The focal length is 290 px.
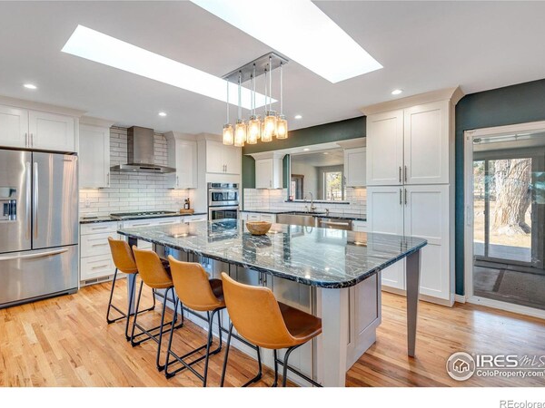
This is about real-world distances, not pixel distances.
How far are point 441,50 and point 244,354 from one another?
2862 mm

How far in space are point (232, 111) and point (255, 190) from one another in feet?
8.05

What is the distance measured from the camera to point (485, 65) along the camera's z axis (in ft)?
8.49

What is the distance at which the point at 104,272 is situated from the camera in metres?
4.08

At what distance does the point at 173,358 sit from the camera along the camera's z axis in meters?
2.22

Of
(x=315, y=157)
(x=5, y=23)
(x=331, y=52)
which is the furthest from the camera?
(x=315, y=157)

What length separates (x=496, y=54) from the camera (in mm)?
2400

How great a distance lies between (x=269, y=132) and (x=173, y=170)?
334cm

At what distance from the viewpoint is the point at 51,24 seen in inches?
74.3

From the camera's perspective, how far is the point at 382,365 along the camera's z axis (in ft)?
7.00

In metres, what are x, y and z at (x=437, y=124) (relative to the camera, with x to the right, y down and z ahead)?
(1.82, -0.88, 3.22)

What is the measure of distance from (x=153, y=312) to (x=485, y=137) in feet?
13.6

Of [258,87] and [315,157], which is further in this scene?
[315,157]

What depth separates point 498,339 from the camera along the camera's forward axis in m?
2.51

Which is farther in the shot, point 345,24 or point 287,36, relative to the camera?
point 287,36

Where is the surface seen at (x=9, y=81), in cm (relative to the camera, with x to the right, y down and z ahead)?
(-256, -120, 276)

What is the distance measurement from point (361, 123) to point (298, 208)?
2.07m

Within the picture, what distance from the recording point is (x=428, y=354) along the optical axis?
2.29 m

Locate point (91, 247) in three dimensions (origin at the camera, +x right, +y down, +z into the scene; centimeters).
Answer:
(-251, 61, 393)

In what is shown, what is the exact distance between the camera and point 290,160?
5.86 m

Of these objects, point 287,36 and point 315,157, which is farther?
point 315,157

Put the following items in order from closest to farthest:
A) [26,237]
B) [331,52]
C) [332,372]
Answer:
1. [332,372]
2. [331,52]
3. [26,237]

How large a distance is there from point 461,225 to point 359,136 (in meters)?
1.80
